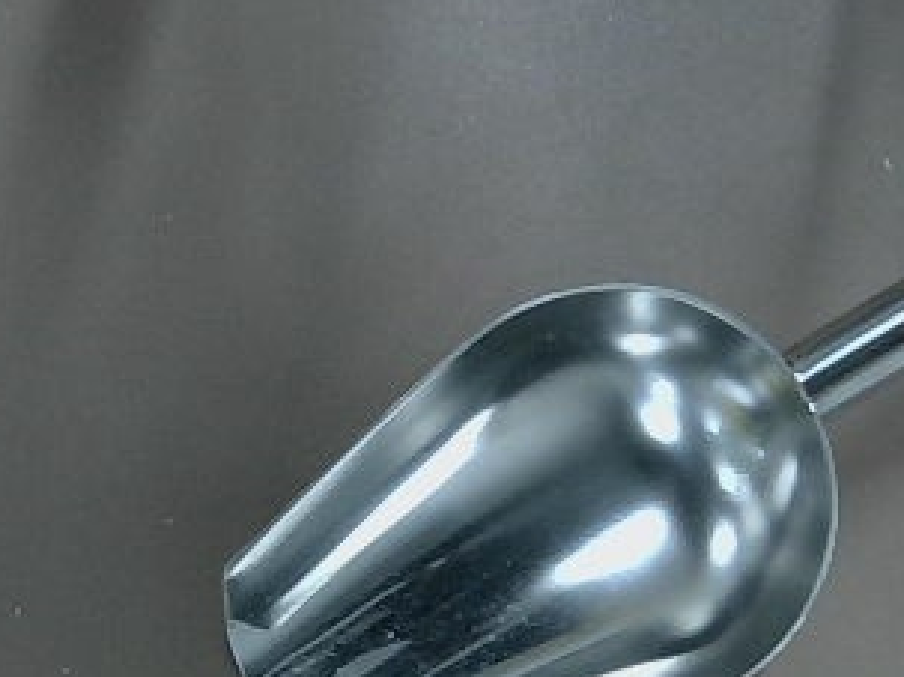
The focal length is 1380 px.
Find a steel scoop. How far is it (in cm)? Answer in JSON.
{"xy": [577, 532], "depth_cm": 31.7}
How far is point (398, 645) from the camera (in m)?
0.33
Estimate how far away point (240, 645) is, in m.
0.33
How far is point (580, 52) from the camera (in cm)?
35.1
